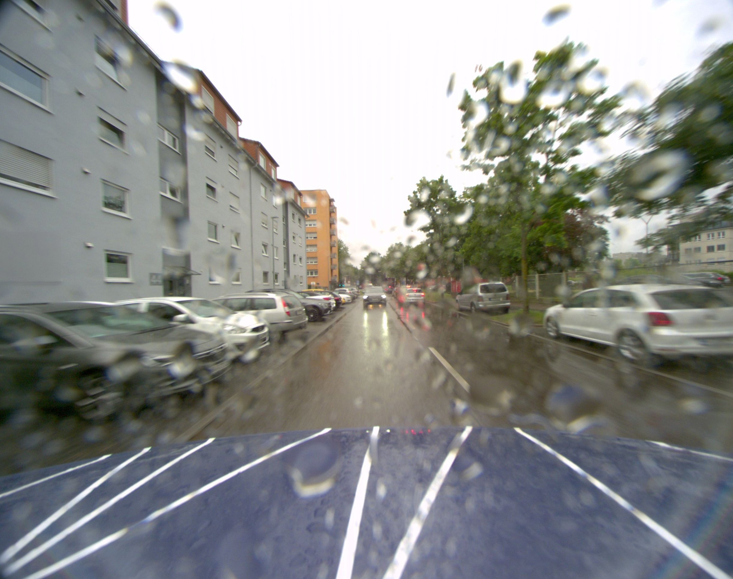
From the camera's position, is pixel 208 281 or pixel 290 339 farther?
pixel 208 281

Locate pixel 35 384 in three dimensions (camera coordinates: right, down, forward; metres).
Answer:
(-3.88, 1.11, 3.38)

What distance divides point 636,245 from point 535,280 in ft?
23.8

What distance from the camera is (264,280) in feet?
85.4

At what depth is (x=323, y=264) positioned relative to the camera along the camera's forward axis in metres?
61.7

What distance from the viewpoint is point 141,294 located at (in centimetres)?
1268

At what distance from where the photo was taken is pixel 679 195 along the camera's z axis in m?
7.50

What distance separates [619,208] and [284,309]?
10.6 m

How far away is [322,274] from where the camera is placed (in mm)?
61714

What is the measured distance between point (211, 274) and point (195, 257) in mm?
2825

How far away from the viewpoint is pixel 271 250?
27.9 metres

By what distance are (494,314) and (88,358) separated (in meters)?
14.6

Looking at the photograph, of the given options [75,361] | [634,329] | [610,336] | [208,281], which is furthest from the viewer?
[208,281]

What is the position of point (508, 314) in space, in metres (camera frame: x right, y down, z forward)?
(7.04, 1.22, 13.35)

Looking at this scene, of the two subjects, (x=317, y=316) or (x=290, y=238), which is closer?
(x=317, y=316)

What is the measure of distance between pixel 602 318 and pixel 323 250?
192 feet

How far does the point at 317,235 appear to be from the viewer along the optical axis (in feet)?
203

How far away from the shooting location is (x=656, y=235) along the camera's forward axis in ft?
31.3

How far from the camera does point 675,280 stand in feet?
29.5

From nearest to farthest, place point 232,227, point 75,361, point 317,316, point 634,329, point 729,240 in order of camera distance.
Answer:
point 75,361, point 634,329, point 317,316, point 232,227, point 729,240

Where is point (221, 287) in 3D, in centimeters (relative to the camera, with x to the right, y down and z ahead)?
(-975, -14, 1890)

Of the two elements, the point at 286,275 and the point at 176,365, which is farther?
the point at 286,275

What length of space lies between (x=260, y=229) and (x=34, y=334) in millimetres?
23145
